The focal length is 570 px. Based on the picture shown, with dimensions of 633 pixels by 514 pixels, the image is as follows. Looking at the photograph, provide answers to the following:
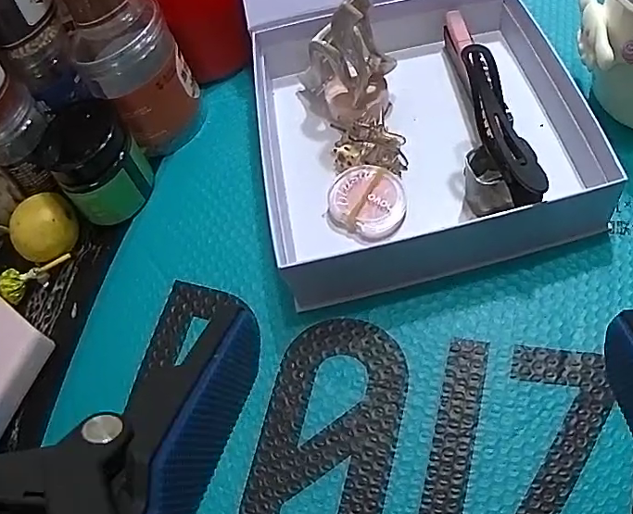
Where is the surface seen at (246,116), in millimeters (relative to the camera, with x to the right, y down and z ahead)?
(-61, -117, 474)

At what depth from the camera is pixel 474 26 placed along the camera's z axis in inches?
18.01

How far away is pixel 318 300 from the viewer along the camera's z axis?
1.215ft

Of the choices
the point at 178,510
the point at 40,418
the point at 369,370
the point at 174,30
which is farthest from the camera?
the point at 174,30

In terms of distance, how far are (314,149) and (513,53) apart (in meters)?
0.193

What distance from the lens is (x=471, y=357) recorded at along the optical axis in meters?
0.340

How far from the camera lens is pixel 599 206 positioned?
329 mm

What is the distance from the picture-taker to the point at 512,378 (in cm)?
32.8

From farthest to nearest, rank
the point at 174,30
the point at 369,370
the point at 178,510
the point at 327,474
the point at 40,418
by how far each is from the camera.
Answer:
the point at 174,30, the point at 40,418, the point at 369,370, the point at 327,474, the point at 178,510

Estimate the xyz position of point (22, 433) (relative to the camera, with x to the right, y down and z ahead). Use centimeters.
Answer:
(-22.4, 13.9, 37.6)

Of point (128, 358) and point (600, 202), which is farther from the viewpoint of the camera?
point (128, 358)

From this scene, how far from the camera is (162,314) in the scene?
0.396m

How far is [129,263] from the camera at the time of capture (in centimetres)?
42.7

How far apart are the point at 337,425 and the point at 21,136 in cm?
31.1

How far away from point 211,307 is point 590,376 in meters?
0.252

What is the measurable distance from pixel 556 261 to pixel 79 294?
1.164 ft

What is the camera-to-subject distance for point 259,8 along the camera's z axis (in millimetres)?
432

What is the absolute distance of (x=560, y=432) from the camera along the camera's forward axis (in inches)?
12.00

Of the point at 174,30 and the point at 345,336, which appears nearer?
the point at 345,336

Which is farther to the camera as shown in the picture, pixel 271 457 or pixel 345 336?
pixel 345 336

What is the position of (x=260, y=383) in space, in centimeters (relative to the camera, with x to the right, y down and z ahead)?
(-3.7, 8.2, 36.1)

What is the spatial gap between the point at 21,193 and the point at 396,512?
37.3 centimetres

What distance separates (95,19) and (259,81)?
0.450 feet
